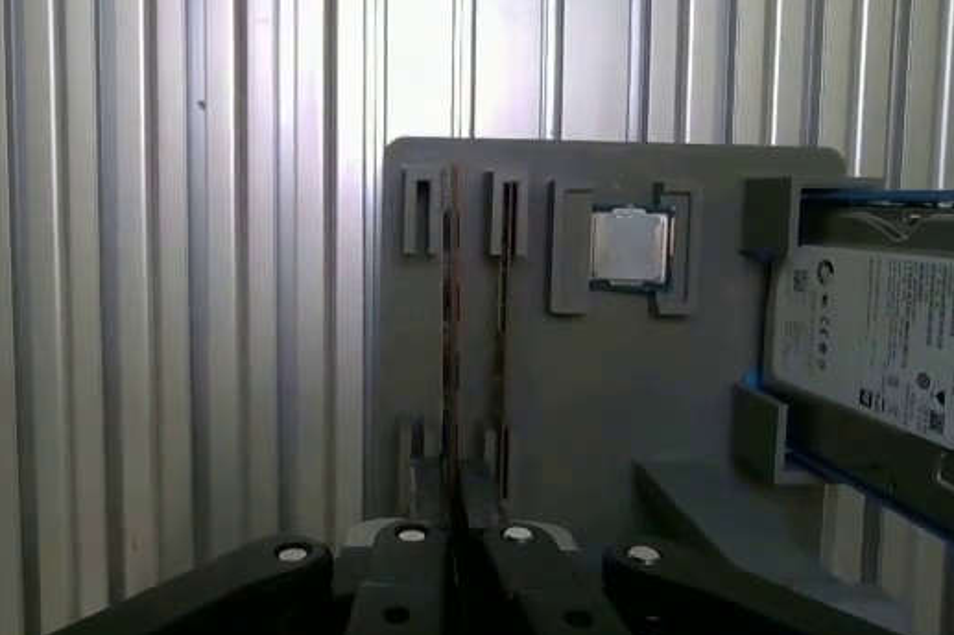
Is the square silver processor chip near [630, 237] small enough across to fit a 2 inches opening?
yes
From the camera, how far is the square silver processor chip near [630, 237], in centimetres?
Somewhere near 31.2 centimetres.
